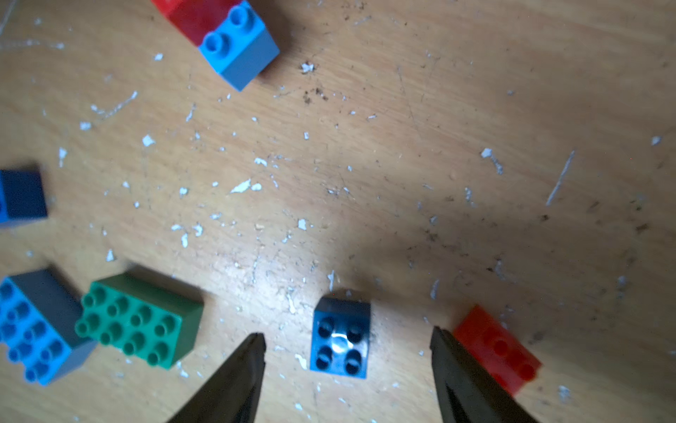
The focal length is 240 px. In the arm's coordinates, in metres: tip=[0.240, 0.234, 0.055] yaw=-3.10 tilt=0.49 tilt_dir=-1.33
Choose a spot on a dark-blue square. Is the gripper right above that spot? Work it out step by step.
Dark-blue square: pixel (341, 322)
Where the gripper would land: (350, 310)
Gap right in the image ≈ -0.004 m
Gap up in the image ≈ -0.005 m
Image right, in the arm's axes = (cos(yaw), sin(yaw)) = (cos(-3.10), sin(-3.10)) = (-0.999, -0.042)
Image up, in the arm's axes = (-sin(yaw), cos(yaw)) = (0.042, -0.999)
Move = gap right × image right + gap up × image up = -0.004 × (-0.999, -0.042) + (-0.005) × (0.042, -0.999) = (0.004, 0.005) m
Target = tip + move = (0.240, 0.234) + (0.004, 0.005) = (0.244, 0.239) m
Length of the move = √(0.004² + 0.005²) = 0.006 m
Lined up (within 0.02 m)? 0.006 < 0.02, so yes
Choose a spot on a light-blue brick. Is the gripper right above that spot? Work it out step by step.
Light-blue brick: pixel (238, 49)
Where the gripper would land: (350, 310)
Gap right in the image ≈ -0.052 m
Gap up in the image ≈ 0.121 m
Image right, in the arm's axes = (cos(yaw), sin(yaw)) = (cos(-3.10), sin(-3.10)) = (-0.999, -0.042)
Image up, in the arm's axes = (-sin(yaw), cos(yaw)) = (0.042, -0.999)
Move = gap right × image right + gap up × image up = -0.052 × (-0.999, -0.042) + 0.121 × (0.042, -0.999) = (0.057, -0.119) m
Target = tip + move = (0.240, 0.234) + (0.057, -0.119) = (0.297, 0.115) m
Length of the move = √(0.057² + (-0.119)²) = 0.132 m
Lined up (within 0.02 m)? 0.132 ≥ 0.02, so no
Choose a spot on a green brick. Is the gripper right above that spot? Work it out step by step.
Green brick: pixel (137, 318)
Where the gripper would land: (350, 310)
Gap right in the image ≈ -0.125 m
Gap up in the image ≈ -0.009 m
Image right, in the arm's axes = (cos(yaw), sin(yaw)) = (cos(-3.10), sin(-3.10)) = (-0.999, -0.042)
Image up, in the arm's axes = (-sin(yaw), cos(yaw)) = (0.042, -0.999)
Move = gap right × image right + gap up × image up = -0.125 × (-0.999, -0.042) + (-0.009) × (0.042, -0.999) = (0.124, 0.014) m
Target = tip + move = (0.240, 0.234) + (0.124, 0.014) = (0.364, 0.248) m
Length of the move = √(0.124² + 0.014²) = 0.125 m
Lined up (within 0.02 m)? 0.125 ≥ 0.02, so no
